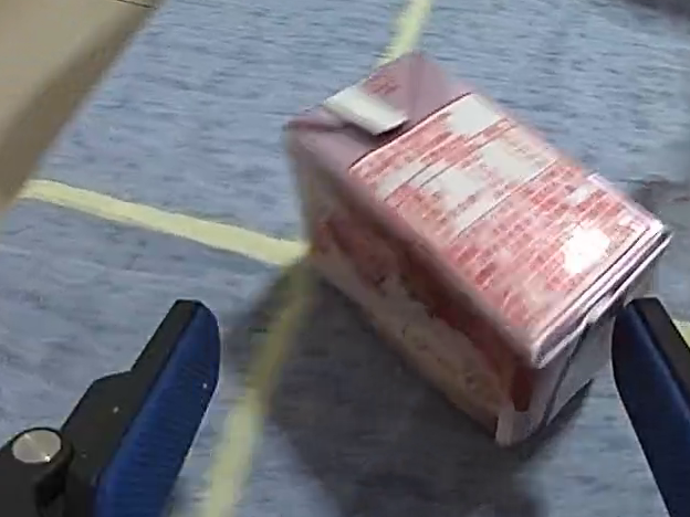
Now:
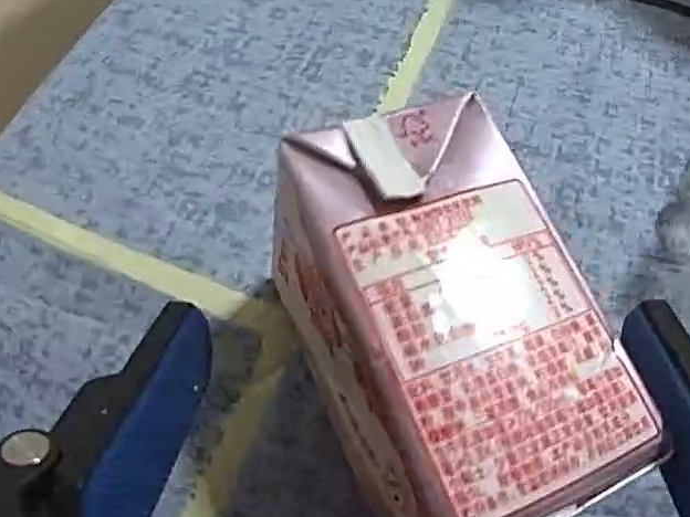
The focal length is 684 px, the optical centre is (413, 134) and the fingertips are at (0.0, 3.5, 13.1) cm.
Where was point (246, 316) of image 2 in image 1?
[276, 256]
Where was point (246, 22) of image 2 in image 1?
[256, 30]
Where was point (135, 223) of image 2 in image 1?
[176, 193]
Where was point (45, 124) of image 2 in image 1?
[94, 126]
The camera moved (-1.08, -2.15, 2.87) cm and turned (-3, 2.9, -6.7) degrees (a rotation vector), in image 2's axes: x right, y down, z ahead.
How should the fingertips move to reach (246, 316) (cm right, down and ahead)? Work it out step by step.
Match in image 1: (276, 256)
Lens distortion: small
Without the rotation = (276, 256) rotated by (3, -2.9, 6.7) degrees = (229, 202)
Shift in y = 202 - 316 = -114 px
Pixels from centre = 202 - 134 = 68 px
Depth = (focal length · move down - pixels from centre · move ahead) / shift = (684 · (-2.15) - 68 · 2.87) / (-114) = (-1470.6 - 195.16) / (-114) = -1665.76 / (-114) = 14.6 cm
Right of the camera ≈ -3.8 cm
Down from the camera ≈ 4.1 cm
Offset = (right, down, depth) - fingertips = (-3.8, 4.1, 14.6) - (0.0, 3.5, 13.1) = (-3.8, 0.6, 1.5) cm
Would closing now pinch that exact spot? maybe
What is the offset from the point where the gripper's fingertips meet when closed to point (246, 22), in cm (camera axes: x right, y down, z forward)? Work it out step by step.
Match in image 1: (256, 30)
Lens distortion: small
Without the rotation = (256, 30) rotated by (3, -2.9, 6.7) degrees = (233, -29)
Shift in y = -29 - 22 = -51 px
Pixels from centre = -29 - 134 = -163 px
Depth = (focal length · move down - pixels from centre · move ahead) / shift = (684 · (-2.15) - (-163) · 2.87) / (-51) = (-1470.6 - (-467.81)) / (-51) = -1002.79 / (-51) = 19.7 cm
Right of the camera ≈ -5.0 cm
Down from the camera ≈ -3.3 cm
Offset = (right, down, depth) - fingertips = (-5.0, -3.3, 19.7) - (0.0, 3.5, 13.1) = (-5.0, -6.8, 6.6) cm
Would closing now pinch that exact spot? no
